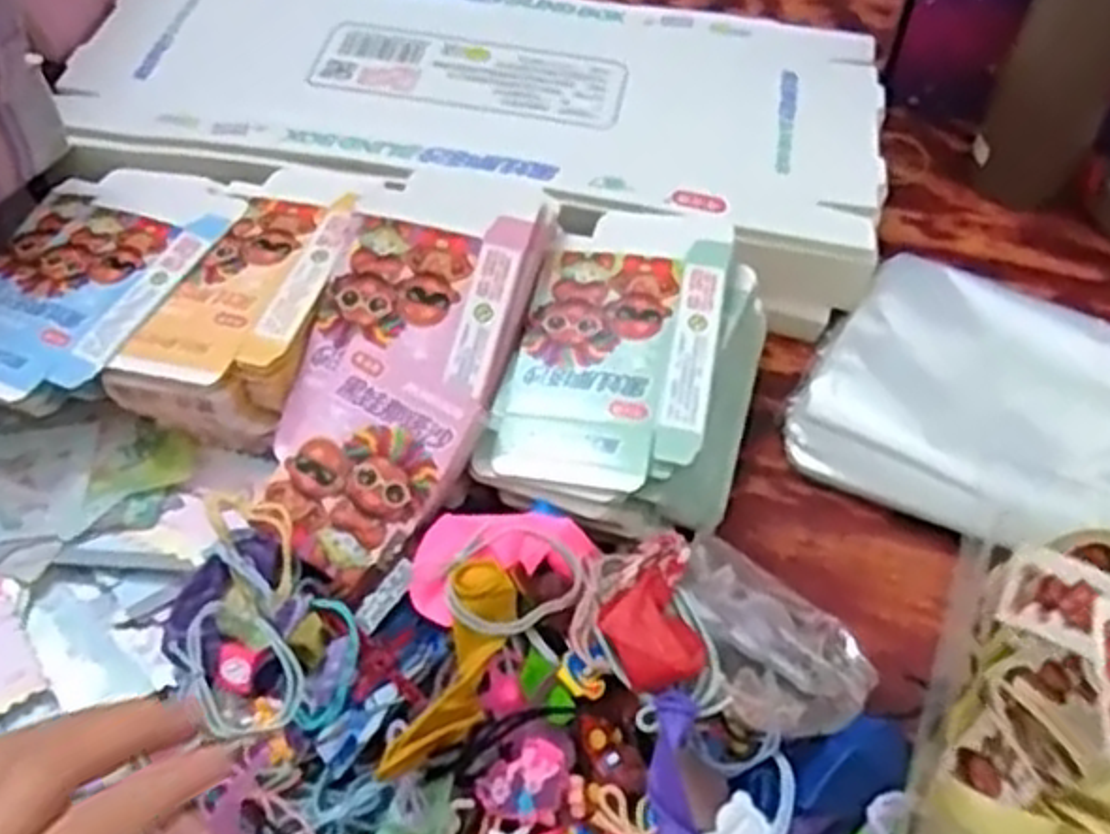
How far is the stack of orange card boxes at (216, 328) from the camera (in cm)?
55.2
